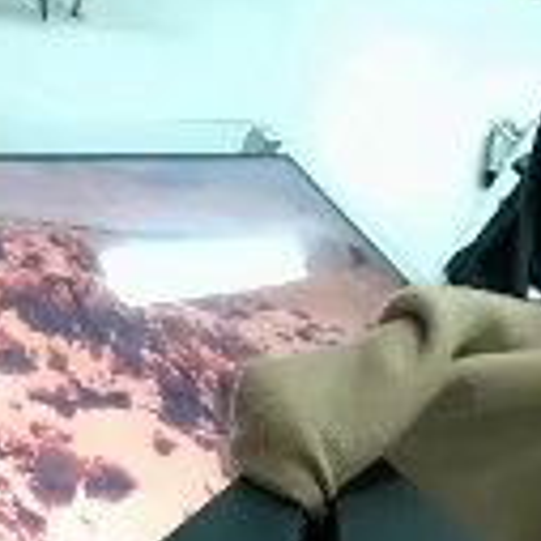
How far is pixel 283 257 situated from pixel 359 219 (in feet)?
0.684

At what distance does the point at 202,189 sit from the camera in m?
1.315

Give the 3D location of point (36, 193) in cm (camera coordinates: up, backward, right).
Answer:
(8.5, -115.2, -25.9)

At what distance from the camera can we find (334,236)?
137.5 cm

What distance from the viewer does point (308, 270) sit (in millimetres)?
1278

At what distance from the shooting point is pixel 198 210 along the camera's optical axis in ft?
4.178

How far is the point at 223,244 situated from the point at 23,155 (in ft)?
0.831

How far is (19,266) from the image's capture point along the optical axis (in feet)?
3.412

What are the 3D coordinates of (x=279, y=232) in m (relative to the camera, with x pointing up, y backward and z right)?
(0.049, -1.320, 0.011)

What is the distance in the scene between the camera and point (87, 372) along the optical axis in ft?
3.149

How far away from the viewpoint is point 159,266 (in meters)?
1.146

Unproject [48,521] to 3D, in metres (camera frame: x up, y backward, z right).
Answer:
(-0.199, -0.813, -0.175)

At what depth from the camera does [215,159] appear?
4.568 feet

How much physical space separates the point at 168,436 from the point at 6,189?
365mm

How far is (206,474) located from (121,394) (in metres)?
0.112

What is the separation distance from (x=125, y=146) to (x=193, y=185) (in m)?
0.099

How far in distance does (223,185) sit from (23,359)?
0.485 m

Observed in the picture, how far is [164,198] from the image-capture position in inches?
49.66
